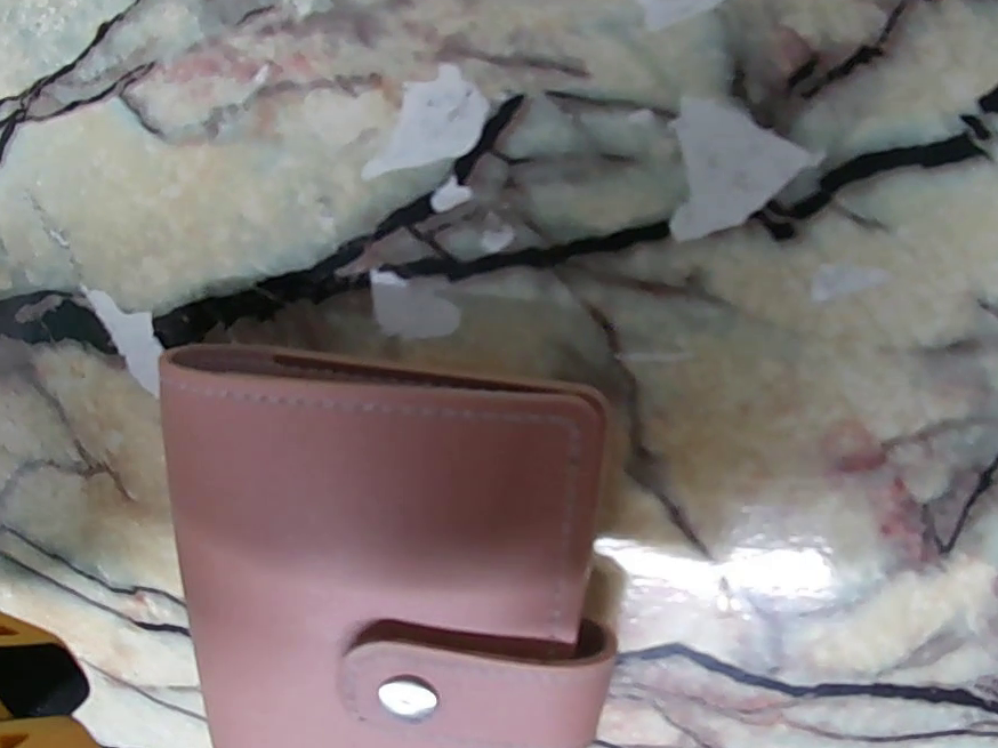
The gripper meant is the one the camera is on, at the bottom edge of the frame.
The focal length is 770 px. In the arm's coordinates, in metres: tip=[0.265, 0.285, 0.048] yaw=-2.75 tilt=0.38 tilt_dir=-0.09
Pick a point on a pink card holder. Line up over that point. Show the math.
Pink card holder: pixel (386, 531)
Where the gripper would land: (474, 613)
Offset right in the image ≈ -0.014 m
Offset up in the image ≈ 0.012 m
Image right, in the arm's axes = (cos(yaw), sin(yaw)) = (cos(-2.75), sin(-2.75)) = (-0.924, -0.382)
Image up, in the arm's axes = (-sin(yaw), cos(yaw)) = (0.382, -0.924)
Move = offset right × image right + offset up × image up = -0.014 × (-0.924, -0.382) + 0.012 × (0.382, -0.924) = (0.018, -0.006) m
Goal = tip + move = (0.265, 0.285) + (0.018, -0.006) = (0.283, 0.279) m
Length of the move = √(0.018² + (-0.006)²) = 0.019 m
Lined up already (within 0.02 m)? 0.019 < 0.02, so yes
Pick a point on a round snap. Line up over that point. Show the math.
Round snap: pixel (407, 698)
Where the gripper would land: (474, 613)
Offset right in the image ≈ -0.009 m
Offset up in the image ≈ -0.017 m
Image right, in the arm's axes = (cos(yaw), sin(yaw)) = (cos(-2.75), sin(-2.75)) = (-0.924, -0.382)
Image up, in the arm's axes = (-sin(yaw), cos(yaw)) = (0.382, -0.924)
Move = offset right × image right + offset up × image up = -0.009 × (-0.924, -0.382) + (-0.017) × (0.382, -0.924) = (0.002, 0.019) m
Goal = tip + move = (0.265, 0.285) + (0.002, 0.019) = (0.267, 0.304) m
Length of the move = √(0.002² + 0.019²) = 0.019 m
Lined up already (within 0.02 m)? 0.019 < 0.02, so yes
